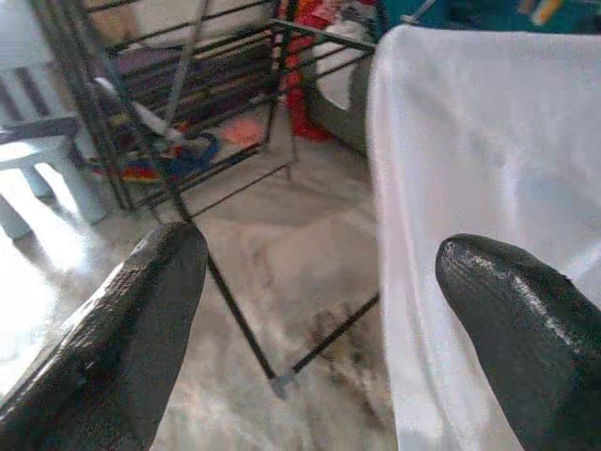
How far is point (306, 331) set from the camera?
89.2 centimetres

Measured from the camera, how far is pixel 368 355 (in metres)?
0.844

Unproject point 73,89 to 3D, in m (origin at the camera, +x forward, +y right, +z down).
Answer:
(0.784, -0.479, -0.282)

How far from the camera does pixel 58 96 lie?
1.150 meters

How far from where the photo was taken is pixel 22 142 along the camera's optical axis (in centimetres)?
108.8

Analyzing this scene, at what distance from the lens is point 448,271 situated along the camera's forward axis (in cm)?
9.7

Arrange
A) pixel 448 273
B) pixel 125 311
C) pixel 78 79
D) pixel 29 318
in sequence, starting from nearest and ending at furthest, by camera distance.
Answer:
pixel 125 311 → pixel 448 273 → pixel 78 79 → pixel 29 318

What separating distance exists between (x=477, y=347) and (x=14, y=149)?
131.9 cm

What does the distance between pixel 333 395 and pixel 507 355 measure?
79.3 centimetres

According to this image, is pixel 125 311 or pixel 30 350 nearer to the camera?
pixel 125 311

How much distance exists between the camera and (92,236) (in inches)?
46.17

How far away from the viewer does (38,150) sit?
1.048 metres

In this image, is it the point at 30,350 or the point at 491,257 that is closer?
the point at 491,257

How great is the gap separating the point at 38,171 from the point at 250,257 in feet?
2.782

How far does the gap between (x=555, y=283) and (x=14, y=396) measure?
9.0 centimetres

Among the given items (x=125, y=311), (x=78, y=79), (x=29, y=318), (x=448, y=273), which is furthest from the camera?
(x=29, y=318)

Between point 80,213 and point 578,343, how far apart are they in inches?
56.27

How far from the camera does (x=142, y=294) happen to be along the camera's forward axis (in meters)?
0.066

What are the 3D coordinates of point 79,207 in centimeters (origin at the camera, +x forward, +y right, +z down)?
(118.7, -70.5, -5.6)

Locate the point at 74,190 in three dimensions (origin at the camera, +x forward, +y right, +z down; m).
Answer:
(1.152, -0.699, -0.106)

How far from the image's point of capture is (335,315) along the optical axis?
0.913 meters

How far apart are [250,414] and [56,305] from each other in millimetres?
608

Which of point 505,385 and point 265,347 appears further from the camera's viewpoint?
point 265,347
